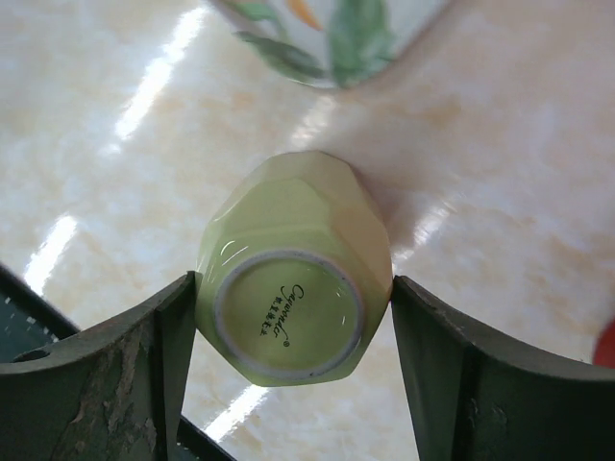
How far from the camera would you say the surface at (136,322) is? Approximately 0.094 m
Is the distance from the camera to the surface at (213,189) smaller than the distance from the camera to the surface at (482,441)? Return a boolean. False
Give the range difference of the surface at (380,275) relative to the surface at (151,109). Approximately -0.106 m
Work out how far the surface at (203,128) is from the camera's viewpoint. Approximately 0.225 m
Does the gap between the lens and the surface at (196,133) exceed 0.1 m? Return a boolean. True
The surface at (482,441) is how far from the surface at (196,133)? Approximately 0.210 m
